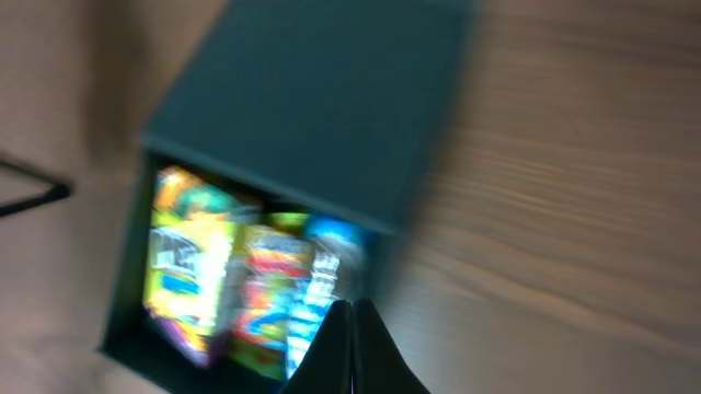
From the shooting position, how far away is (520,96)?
0.26 meters

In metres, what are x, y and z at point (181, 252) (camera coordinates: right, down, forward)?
(-0.134, 0.046, 0.287)

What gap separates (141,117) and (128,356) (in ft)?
0.73

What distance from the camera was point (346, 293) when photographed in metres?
0.28

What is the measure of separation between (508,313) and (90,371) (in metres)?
0.46

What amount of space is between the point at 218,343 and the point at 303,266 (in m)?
0.10

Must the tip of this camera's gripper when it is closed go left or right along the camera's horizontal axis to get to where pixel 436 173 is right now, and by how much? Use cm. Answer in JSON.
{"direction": "right", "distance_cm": 7.1}

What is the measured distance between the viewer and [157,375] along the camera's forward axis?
0.29m

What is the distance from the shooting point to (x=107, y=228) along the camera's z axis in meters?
0.38

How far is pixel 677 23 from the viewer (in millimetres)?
232

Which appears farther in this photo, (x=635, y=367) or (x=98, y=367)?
(x=98, y=367)

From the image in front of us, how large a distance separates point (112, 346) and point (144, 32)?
29.4 centimetres

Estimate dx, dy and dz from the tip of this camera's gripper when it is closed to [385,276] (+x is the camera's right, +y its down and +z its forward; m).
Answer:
(0.032, 0.033, 0.206)

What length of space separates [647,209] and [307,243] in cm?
24.6

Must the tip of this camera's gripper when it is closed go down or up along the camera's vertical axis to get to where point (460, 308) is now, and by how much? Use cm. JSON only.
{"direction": "down", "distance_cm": 5.6}

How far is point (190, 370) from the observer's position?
0.985 feet

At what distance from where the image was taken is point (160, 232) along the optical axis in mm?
294

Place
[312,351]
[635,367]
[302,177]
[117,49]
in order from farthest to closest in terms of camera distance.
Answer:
1. [117,49]
2. [635,367]
3. [302,177]
4. [312,351]

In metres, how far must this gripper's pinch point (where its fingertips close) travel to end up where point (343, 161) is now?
0.15

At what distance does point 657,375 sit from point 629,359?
0.02m

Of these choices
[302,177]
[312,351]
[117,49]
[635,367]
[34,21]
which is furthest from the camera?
[34,21]

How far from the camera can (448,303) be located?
288mm

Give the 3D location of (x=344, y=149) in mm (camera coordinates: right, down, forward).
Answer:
(-2, -30, 234)

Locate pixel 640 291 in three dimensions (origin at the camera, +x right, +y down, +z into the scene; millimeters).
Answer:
(208, 68, 250)

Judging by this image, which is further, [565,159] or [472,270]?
[472,270]

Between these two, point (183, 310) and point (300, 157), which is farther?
point (183, 310)

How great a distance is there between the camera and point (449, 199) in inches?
11.06
